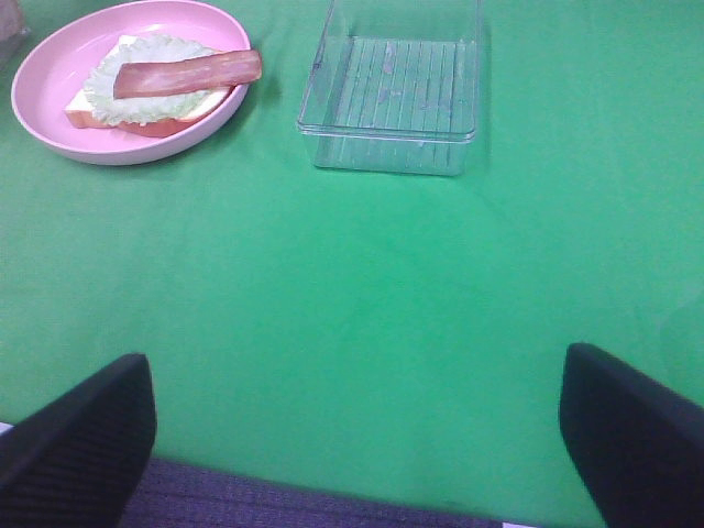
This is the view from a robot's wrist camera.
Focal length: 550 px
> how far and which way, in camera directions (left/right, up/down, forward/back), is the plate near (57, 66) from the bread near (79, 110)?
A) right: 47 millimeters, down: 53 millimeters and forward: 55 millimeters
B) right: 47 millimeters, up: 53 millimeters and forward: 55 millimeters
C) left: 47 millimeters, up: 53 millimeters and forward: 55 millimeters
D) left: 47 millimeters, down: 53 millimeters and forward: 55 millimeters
C)
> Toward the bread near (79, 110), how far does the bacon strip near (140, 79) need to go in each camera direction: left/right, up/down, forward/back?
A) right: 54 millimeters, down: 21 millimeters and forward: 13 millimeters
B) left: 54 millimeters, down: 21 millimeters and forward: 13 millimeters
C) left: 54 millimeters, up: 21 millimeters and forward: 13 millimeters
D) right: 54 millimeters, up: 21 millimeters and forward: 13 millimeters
B)
